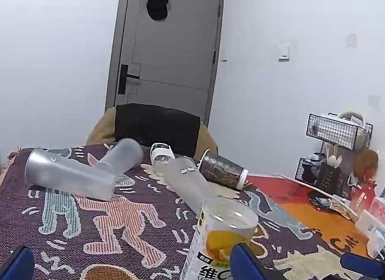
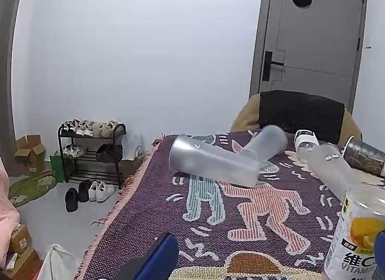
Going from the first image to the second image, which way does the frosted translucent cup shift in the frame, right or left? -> right
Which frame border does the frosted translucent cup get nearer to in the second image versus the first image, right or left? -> right
